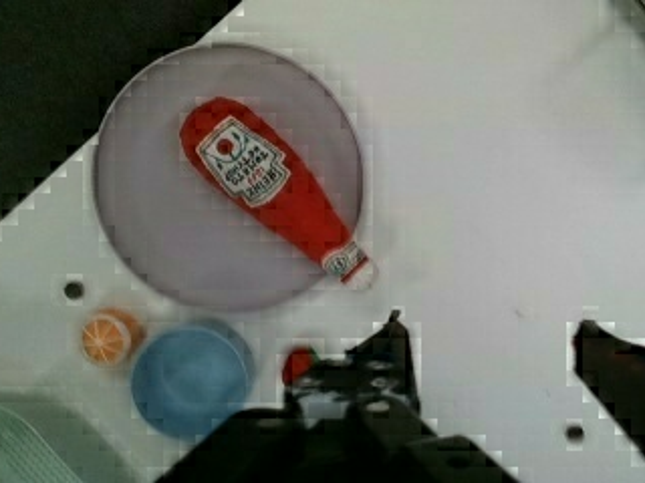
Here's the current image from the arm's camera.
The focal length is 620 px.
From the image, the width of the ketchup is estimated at 6 centimetres.
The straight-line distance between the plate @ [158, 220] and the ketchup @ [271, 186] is 12 centimetres.
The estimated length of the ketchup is 21 centimetres.
